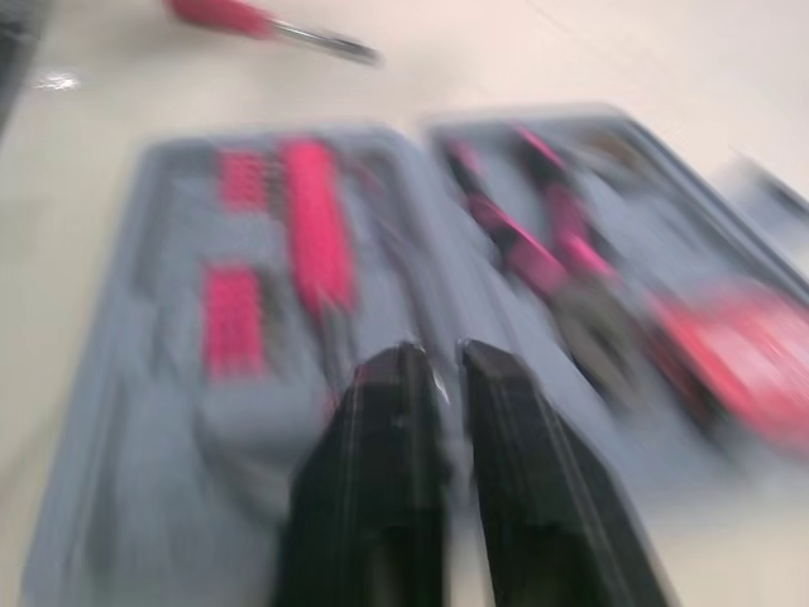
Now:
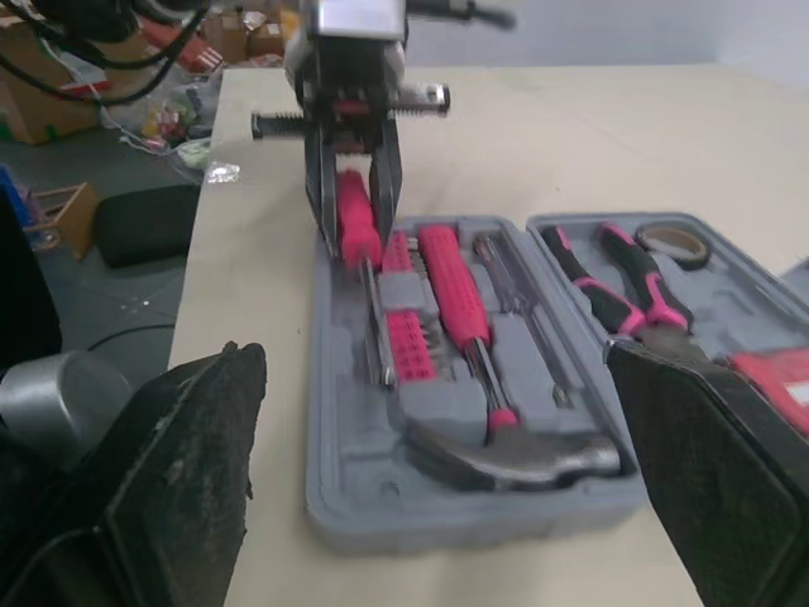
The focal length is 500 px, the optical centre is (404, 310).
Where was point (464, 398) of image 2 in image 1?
[295, 400]
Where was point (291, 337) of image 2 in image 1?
[82, 315]
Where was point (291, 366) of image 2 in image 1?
[71, 360]
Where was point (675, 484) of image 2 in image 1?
on the gripper
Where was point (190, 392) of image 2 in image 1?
on the gripper
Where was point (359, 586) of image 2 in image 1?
out of view
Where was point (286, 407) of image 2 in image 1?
[48, 427]
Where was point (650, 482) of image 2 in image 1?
on the gripper
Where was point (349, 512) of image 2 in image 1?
[91, 605]
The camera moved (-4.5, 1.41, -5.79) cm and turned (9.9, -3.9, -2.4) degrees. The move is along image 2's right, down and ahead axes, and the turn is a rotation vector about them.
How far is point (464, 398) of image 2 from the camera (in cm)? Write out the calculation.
Same point in image 1: (295, 400)
Lens distortion: small
Corrected for the turn = (295, 400) rotated by (-9.9, 3.9, 2.4) degrees = (320, 487)
Disparity in x = 320 − 464 = -144 px
Pixels from centre = 320 − 404 = -84 px
Depth = (focal length × move right − pixels from centre × move ahead) ÷ disparity = (500 × (-4.5) − (-84) × (-5.79)) ÷ (-144) = (-2250 − 486.36) ÷ (-144) = -2736.36 ÷ (-144) = 19.0 cm
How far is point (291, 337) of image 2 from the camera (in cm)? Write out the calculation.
Same point in image 1: (82, 315)
Lens distortion: small
Corrected for the turn = (82, 315) rotated by (-9.9, 3.9, 2.4) degrees = (122, 388)
Disparity in x = 122 − 291 = -169 px
Pixels from centre = 122 − 404 = -282 px
Depth = (focal length × move right − pixels from centre × move ahead) ÷ disparity = (500 × (-4.5) − (-282) × (-5.79)) ÷ (-169) = (-2250 − 1632.78) ÷ (-169) = -3882.78 ÷ (-169) = 23.0 cm
